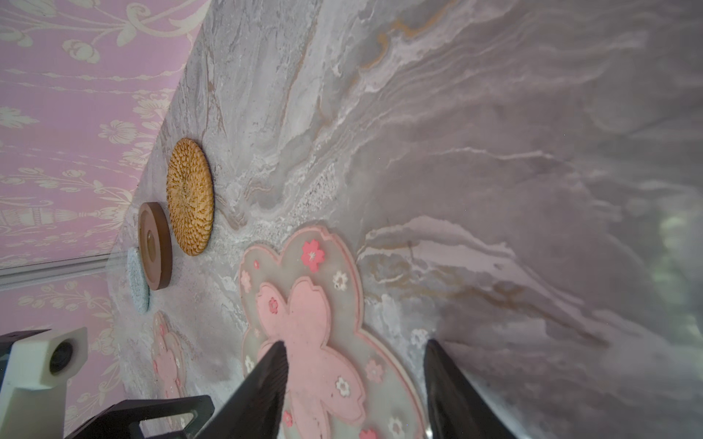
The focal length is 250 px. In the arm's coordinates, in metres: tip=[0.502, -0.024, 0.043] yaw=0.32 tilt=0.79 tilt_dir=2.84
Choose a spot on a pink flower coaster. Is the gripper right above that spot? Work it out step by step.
Pink flower coaster: at (350, 392)
Going straight down, the gripper lands at: (384, 329)
Error right in the image ≈ -0.021 m
Error up in the image ≈ -0.038 m
Image right, in the arm's axes = (cos(yaw), sin(yaw)) = (cos(0.32), sin(0.32)) = (0.949, 0.315)
Image up, in the arm's axes = (-sin(yaw), cos(yaw)) = (-0.315, 0.949)
Move = error right · image right + error up · image up = -0.021 · (0.949, 0.315) + (-0.038) · (-0.315, 0.949) = (-0.008, -0.043) m
New position = tip + move = (0.502, -0.024) + (-0.008, -0.043) = (0.494, -0.067) m
Length of the move = √((-0.008)² + (-0.043)²) = 0.044 m
Lined up (within 0.02 m)? 0.044 ≥ 0.02, so no
